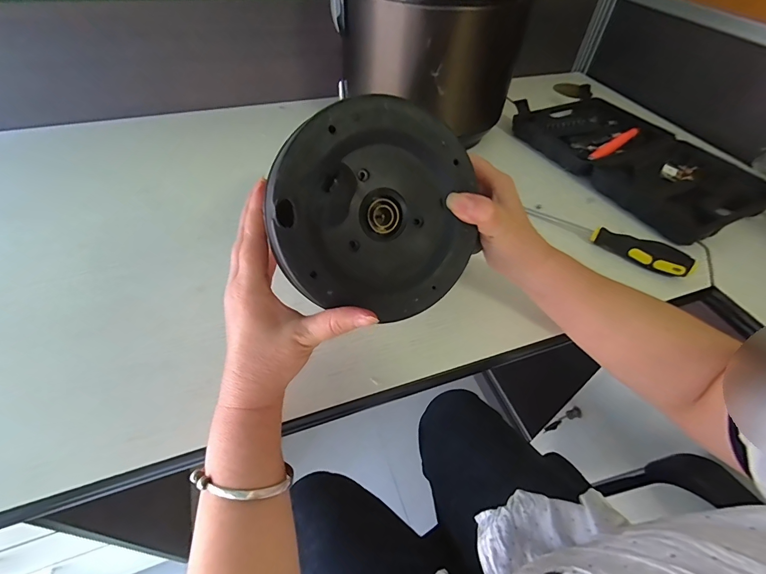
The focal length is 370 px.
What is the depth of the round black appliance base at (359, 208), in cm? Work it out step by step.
Opposite edges: (381, 94), (381, 323)
True span ≈ 15.7 cm
Span in pixels = 323 − 94 = 229 px
Distance = focal length × true span / span in pixels = 370 × 15.7 / 229 = 25.4 cm
